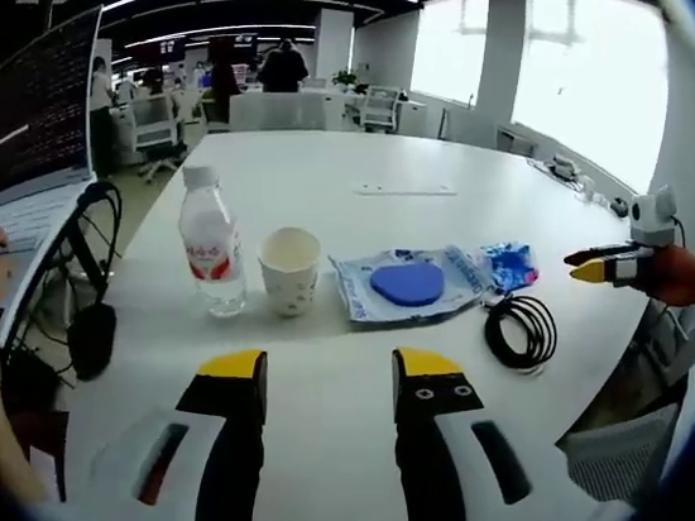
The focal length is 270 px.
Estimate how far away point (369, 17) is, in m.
4.55
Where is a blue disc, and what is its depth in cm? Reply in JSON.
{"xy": [413, 285], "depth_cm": 33.4}
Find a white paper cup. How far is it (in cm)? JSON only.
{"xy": [290, 251], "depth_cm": 28.7}
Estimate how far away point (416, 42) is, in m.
3.64
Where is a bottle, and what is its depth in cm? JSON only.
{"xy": [209, 232], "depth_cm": 21.7}
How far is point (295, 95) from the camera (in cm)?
106.0
